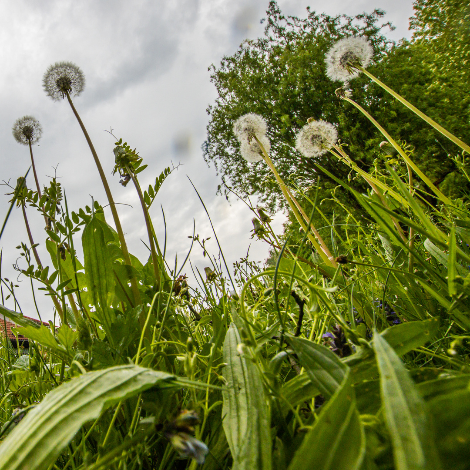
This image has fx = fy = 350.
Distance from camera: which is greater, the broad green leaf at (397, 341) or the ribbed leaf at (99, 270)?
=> The ribbed leaf, I'd say.
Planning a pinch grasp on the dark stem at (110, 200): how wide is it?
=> It's about 0.5 centimeters across.
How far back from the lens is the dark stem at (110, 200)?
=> 38.0 centimeters, roughly.
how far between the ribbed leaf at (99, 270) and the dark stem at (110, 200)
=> The distance is about 8.8 centimeters.
